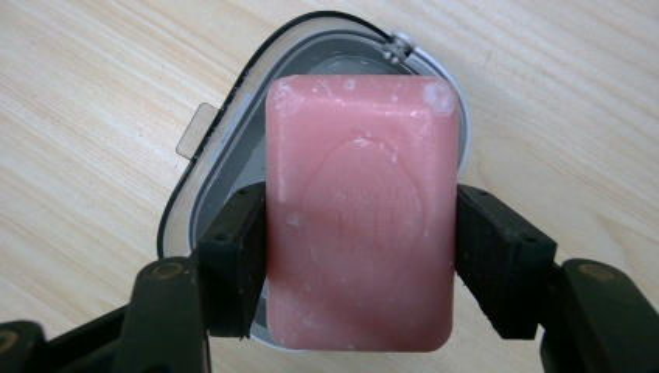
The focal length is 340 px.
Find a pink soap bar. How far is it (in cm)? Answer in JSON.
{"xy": [362, 128], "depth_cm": 8.2}
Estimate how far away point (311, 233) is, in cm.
8.6
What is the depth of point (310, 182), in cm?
8.4
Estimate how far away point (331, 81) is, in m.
0.08
